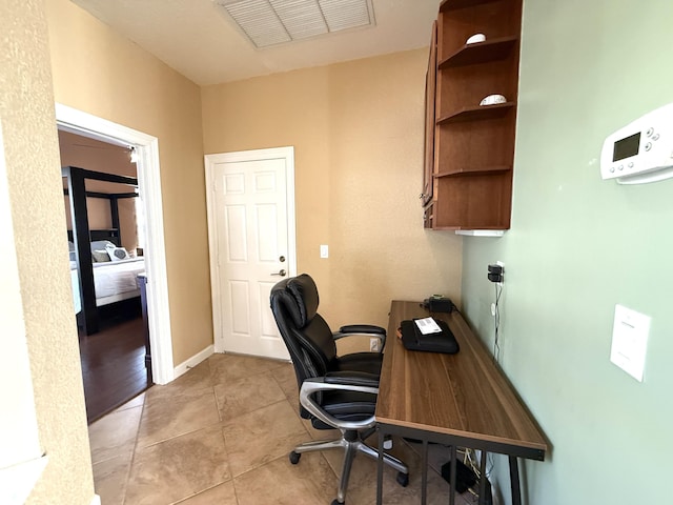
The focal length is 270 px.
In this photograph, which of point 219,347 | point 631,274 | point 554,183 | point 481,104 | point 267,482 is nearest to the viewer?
point 631,274

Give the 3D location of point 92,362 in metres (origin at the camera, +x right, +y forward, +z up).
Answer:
(-2.55, 2.84, -1.15)

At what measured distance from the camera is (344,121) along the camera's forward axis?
8.25 feet

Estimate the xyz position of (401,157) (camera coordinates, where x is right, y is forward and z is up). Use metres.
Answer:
(0.58, 2.43, 0.85)

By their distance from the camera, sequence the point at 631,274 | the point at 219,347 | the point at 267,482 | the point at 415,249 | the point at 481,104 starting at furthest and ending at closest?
the point at 219,347 > the point at 415,249 > the point at 267,482 > the point at 481,104 > the point at 631,274

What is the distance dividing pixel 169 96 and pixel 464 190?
2.69 metres

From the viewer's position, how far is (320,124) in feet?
8.45

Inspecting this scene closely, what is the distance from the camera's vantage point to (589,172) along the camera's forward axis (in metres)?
0.72

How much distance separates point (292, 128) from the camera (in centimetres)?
264

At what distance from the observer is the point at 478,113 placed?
1273 millimetres

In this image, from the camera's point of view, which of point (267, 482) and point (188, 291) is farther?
point (188, 291)

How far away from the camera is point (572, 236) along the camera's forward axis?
0.79 meters

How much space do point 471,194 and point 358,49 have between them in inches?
68.7

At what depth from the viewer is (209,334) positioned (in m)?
3.04

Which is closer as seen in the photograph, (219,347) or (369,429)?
(369,429)

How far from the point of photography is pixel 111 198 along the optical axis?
18.8ft

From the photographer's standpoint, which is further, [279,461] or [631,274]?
[279,461]

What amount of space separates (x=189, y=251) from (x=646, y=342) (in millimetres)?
3050

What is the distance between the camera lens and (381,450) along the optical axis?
3.45 feet

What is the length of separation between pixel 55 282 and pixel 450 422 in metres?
1.41

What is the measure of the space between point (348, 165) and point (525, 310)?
1906mm

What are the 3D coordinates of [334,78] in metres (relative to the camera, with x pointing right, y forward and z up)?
(-0.01, 2.50, 1.59)

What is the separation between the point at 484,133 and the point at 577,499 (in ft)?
4.64
